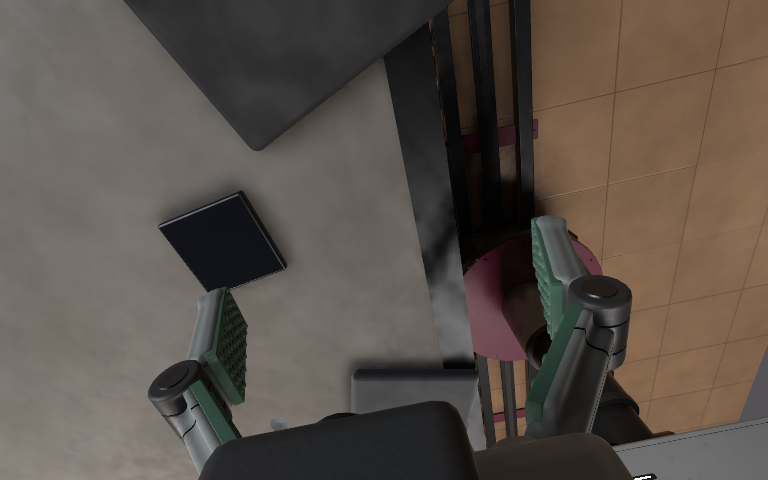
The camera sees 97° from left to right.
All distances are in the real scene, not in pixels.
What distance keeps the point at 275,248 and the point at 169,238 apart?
99 mm

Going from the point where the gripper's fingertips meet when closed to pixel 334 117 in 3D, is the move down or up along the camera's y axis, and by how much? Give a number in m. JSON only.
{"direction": "up", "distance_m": 0.123}

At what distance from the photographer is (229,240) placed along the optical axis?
329 mm

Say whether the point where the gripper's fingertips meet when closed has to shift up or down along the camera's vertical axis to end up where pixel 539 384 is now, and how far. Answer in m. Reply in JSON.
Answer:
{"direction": "down", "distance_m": 0.017}

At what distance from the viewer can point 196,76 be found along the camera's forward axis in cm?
26.3

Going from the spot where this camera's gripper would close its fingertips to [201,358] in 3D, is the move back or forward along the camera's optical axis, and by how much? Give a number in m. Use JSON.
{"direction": "back", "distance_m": 0.044}

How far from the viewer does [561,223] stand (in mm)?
137

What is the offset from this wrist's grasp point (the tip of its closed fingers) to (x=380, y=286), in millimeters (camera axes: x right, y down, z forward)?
(-3, 35, 217)

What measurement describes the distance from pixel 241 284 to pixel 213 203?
0.09 meters

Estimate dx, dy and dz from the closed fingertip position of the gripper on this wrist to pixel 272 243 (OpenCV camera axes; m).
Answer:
(-0.109, -0.013, 0.179)

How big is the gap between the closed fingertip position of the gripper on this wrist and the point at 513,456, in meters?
0.11

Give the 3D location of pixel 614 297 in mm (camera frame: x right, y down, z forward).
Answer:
(64, 16, 94)

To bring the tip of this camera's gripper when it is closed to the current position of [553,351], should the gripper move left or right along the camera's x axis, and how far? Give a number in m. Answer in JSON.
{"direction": "right", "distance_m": 0.043}

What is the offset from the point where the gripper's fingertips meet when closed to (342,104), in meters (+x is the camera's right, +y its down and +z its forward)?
(-0.034, -0.132, 0.134)

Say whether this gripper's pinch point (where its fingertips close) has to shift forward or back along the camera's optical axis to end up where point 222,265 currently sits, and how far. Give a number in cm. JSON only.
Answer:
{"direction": "forward", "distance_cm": 18.3}

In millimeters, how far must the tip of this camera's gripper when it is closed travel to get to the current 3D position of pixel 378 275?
212

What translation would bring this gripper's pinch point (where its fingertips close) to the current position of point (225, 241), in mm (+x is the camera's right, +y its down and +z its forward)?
(-153, -15, 172)

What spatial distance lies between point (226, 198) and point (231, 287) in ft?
0.32

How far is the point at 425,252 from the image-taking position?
14.04 inches

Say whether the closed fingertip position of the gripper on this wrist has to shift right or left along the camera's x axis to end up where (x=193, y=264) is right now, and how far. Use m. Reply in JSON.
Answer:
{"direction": "left", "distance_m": 0.189}
